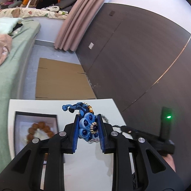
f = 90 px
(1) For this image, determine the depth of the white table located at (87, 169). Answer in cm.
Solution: about 19.7 cm
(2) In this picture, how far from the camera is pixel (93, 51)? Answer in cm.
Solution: about 118.9 cm
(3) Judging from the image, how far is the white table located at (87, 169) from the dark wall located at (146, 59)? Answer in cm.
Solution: about 81.6 cm
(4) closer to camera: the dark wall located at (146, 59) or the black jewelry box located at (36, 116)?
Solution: the black jewelry box
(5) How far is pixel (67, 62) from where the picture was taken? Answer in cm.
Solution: about 131.5 cm
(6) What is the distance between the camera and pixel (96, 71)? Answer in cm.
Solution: about 114.6 cm
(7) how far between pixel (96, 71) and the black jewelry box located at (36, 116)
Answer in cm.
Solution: about 104.7 cm
